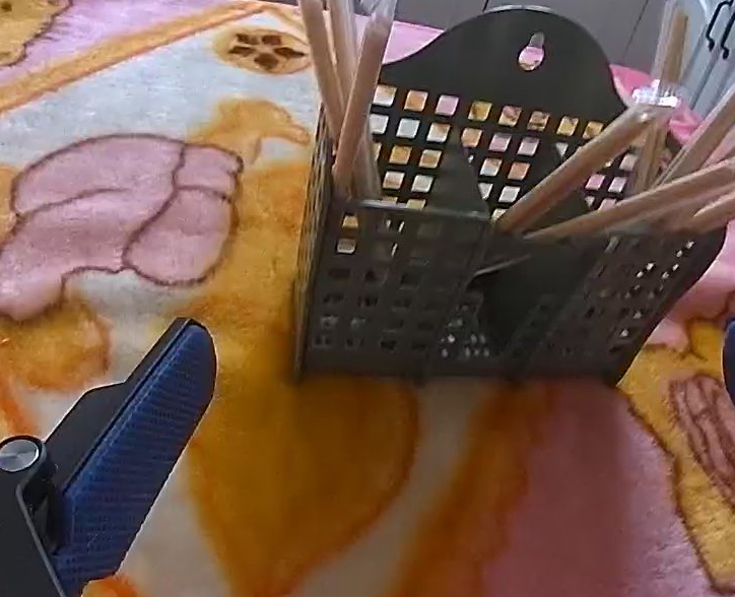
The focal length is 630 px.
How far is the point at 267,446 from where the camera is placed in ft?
0.84

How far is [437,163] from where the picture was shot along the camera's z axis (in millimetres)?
289

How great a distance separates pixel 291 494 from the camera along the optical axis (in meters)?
0.24

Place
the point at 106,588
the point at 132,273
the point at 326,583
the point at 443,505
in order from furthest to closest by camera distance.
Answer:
the point at 132,273, the point at 443,505, the point at 326,583, the point at 106,588

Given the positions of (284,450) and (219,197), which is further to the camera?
(219,197)

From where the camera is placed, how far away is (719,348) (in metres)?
0.35

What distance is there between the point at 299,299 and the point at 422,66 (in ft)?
0.39

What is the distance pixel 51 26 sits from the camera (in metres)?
0.46

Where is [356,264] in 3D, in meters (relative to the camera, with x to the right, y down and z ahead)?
(-0.004, -0.013, 0.238)

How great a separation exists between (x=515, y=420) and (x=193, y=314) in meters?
0.16

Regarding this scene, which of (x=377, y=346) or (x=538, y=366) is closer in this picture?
(x=377, y=346)

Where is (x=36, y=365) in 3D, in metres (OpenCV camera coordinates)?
(-0.147, 0.037, 0.252)

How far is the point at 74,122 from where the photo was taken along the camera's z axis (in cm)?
37.8

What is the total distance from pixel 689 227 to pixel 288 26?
0.44 metres

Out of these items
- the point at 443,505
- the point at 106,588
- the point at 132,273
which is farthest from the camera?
the point at 132,273

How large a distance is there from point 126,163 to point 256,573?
254mm

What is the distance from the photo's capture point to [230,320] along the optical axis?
299 millimetres

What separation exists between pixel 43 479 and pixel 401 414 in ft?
0.71

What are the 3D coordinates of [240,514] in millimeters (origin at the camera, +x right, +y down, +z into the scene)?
(-51, 85, 232)

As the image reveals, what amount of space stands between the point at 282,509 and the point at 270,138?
0.26m

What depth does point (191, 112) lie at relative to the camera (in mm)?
417

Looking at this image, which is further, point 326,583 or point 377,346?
point 377,346

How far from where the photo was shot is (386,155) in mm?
284
